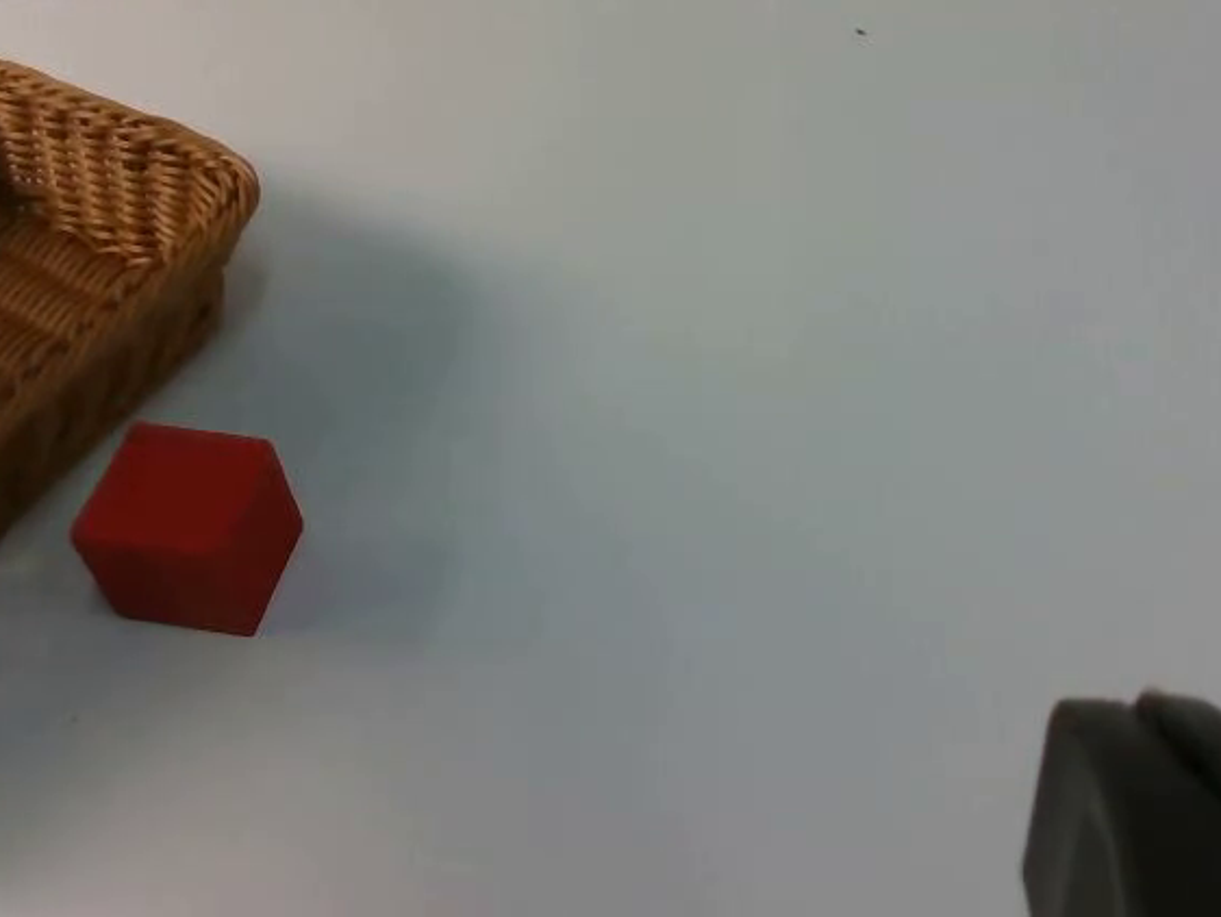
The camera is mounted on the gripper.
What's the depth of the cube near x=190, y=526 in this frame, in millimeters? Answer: 420 mm.
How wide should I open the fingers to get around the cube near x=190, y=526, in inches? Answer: 2.8 in.
